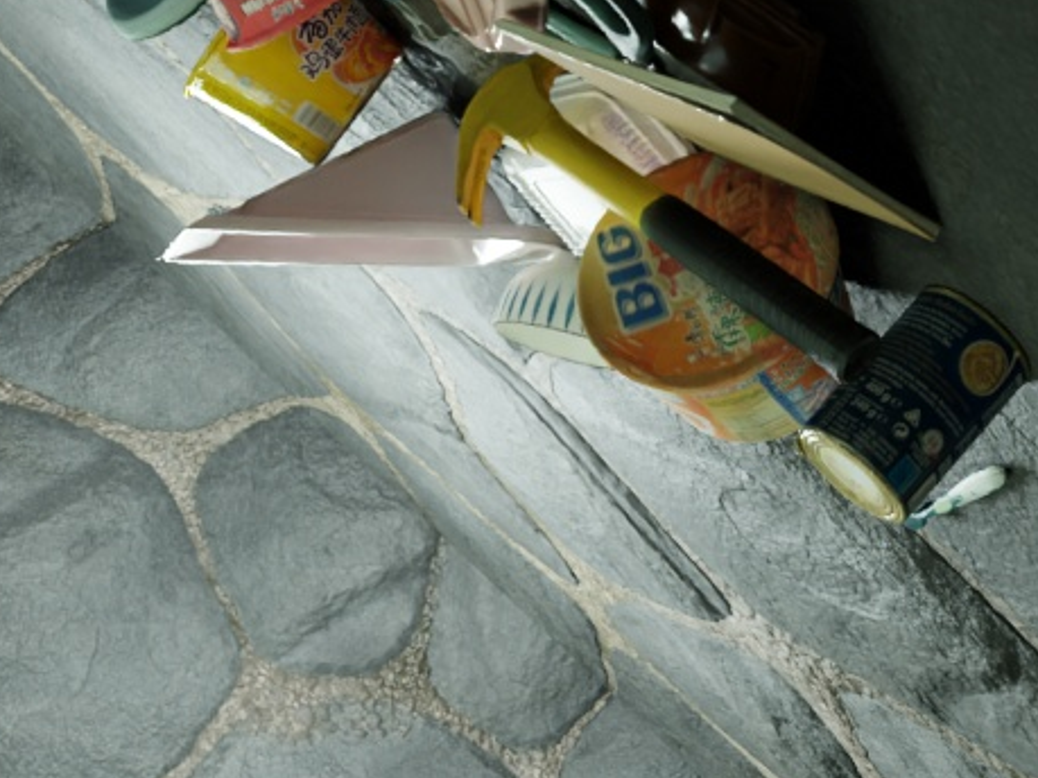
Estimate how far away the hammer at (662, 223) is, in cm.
113.6
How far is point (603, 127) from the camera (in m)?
1.269
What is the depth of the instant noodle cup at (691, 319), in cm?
117.7
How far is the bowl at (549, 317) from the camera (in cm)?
149.5
